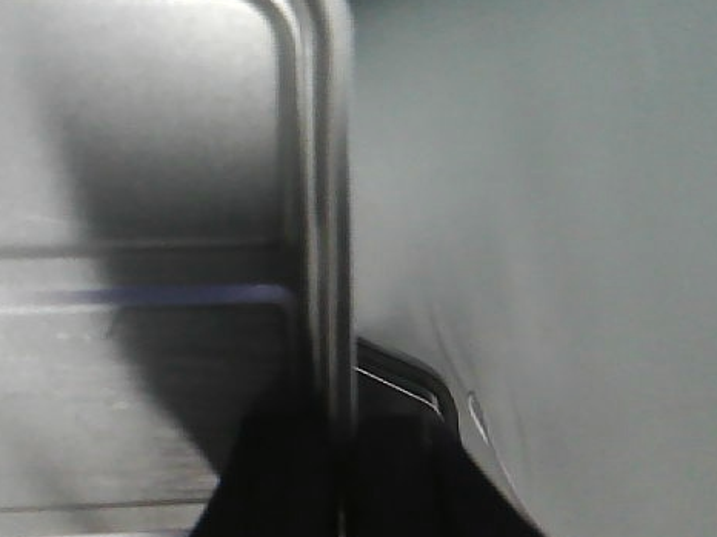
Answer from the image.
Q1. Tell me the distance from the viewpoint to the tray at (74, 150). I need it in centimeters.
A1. Approx. 10.8 centimetres.

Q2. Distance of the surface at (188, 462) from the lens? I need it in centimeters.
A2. Approx. 12.7 centimetres.

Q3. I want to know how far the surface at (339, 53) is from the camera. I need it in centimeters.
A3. Approx. 10.3 centimetres.

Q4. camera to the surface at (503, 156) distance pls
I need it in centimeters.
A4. Approx. 93.8 centimetres.

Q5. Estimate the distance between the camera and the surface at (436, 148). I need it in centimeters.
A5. Approx. 94.8 centimetres.

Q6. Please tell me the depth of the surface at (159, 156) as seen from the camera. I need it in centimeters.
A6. Approx. 10.9 centimetres.

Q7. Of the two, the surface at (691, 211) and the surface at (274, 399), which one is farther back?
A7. The surface at (691, 211).

